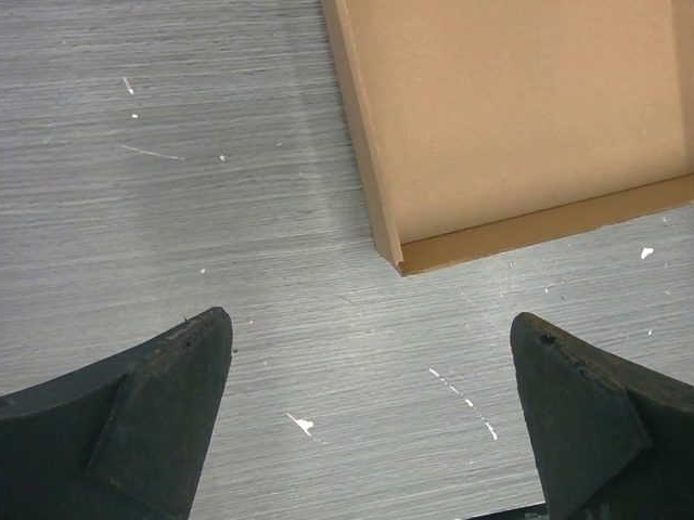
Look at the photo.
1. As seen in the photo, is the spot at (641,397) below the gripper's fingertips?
Yes.
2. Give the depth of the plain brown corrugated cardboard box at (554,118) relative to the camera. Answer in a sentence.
That's 0.320 m.
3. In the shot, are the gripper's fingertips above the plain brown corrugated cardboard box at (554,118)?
No.
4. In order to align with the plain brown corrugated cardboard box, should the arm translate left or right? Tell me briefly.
Right, no doubt.
